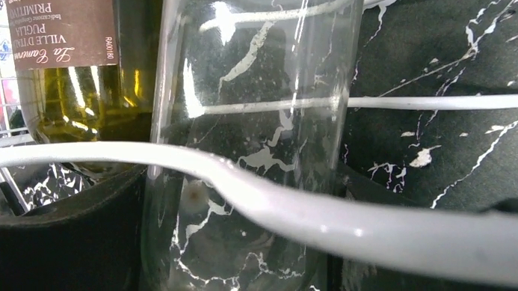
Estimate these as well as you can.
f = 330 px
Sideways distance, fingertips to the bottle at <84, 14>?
left 5.6 centimeters

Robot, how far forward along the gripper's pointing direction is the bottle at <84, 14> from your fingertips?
2.2 centimeters

